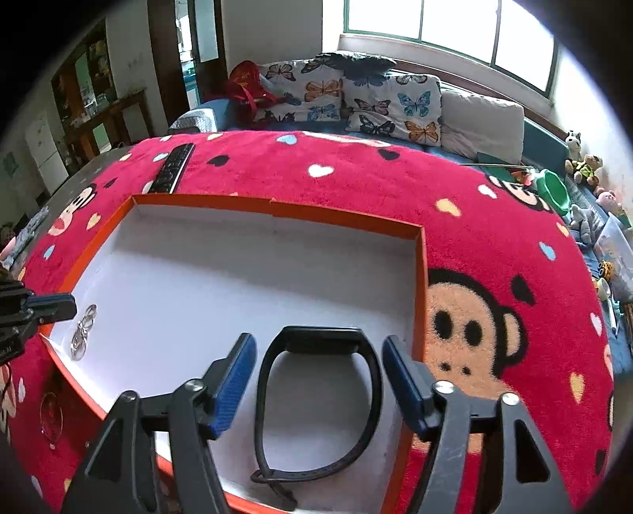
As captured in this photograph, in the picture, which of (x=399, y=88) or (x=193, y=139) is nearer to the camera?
(x=193, y=139)

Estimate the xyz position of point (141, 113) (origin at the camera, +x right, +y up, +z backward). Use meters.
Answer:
(-1.915, 1.735, -1.672)

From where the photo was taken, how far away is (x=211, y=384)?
0.222ft

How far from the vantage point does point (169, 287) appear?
16.7 centimetres

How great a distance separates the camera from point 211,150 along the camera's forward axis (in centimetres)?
31.9

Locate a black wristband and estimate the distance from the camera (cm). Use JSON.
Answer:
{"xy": [321, 399], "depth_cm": 12.1}

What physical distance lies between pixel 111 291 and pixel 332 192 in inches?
9.43

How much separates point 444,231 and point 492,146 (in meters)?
1.425

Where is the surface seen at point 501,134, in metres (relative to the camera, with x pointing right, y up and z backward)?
(1.096, 0.827, -0.955)

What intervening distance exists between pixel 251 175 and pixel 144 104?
2750 mm

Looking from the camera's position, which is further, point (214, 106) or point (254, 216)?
point (214, 106)

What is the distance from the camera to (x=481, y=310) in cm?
15.5

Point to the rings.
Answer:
(83,330)

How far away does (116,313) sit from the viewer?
152 mm

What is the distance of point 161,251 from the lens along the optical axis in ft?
0.627

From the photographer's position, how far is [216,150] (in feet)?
1.028

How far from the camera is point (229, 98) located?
1108 mm

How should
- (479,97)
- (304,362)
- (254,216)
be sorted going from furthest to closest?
(479,97) > (254,216) > (304,362)

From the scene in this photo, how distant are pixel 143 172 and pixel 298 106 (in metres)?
1.276
